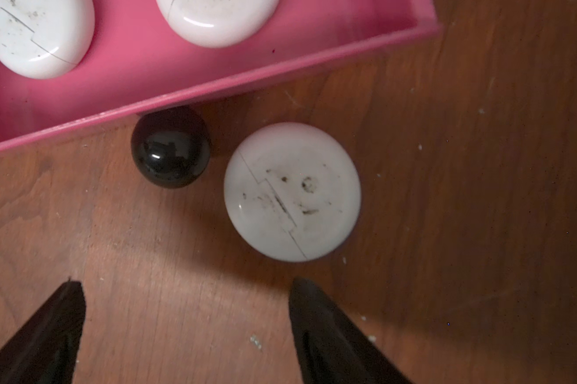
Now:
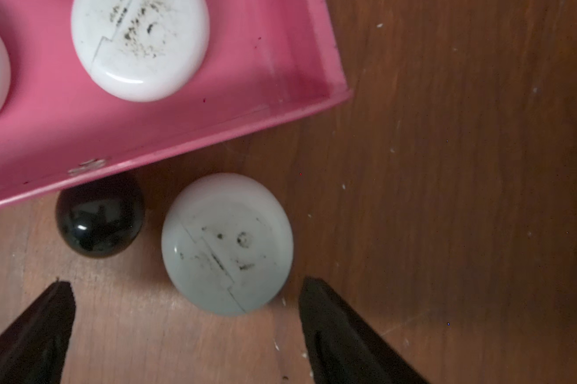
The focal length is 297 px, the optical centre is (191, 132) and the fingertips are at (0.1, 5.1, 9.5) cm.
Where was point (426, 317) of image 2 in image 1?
[511, 296]
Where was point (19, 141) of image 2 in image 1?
[99, 85]
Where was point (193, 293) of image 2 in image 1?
[252, 234]
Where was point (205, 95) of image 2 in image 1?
[275, 45]
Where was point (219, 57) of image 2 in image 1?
[292, 6]
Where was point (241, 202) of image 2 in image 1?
[308, 146]
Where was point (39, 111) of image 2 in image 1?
[118, 57]
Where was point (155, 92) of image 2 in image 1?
[227, 37]
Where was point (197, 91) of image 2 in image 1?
[268, 40]
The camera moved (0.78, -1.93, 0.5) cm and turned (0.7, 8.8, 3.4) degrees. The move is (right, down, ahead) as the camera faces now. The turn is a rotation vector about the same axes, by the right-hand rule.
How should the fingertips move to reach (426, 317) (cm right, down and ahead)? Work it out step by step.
In image 1: (511, 296)
Lens distortion: small
Without the rotation = (511, 296) rotated by (-0.7, -8.8, -3.4) degrees = (435, 263)
Shift in y = 263 - 317 = -54 px
Pixels from centre = 263 - 132 = 131 px
Depth = (focal length * move down - pixels from centre * move ahead) / shift = (297 * (-1.93) - 131 * 0.5) / (-54) = (-573.21 - 65.5) / (-54) = -638.71 / (-54) = 11.8 cm
Right of the camera ~ 9.4 cm
Down from the camera ~ 6.9 cm
Offset = (right, down, depth) - fingertips = (9.4, 6.9, 11.8) - (0.1, 5.1, 9.5) = (9.3, 1.8, 2.3) cm
Would the fingertips close on that exact spot? no
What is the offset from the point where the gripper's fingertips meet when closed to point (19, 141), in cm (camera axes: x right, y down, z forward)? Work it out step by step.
In image 1: (99, 85)
Lens distortion: small, but non-square pixels can throw off triangulation
Depth ~ 12.8 cm
Right of the camera = (x - centre x) * depth / focal length = (19 - 191) * 12.8 / 297 = -7.4 cm
Down from the camera = (y - centre y) * depth / focal length = (141 - 132) * 12.8 / 297 = 0.4 cm
Offset = (right, down, depth) - fingertips = (-7.4, 0.4, 12.8) - (0.1, 5.1, 9.5) = (-7.5, -4.7, 3.3) cm
Would the fingertips close on that exact spot? no
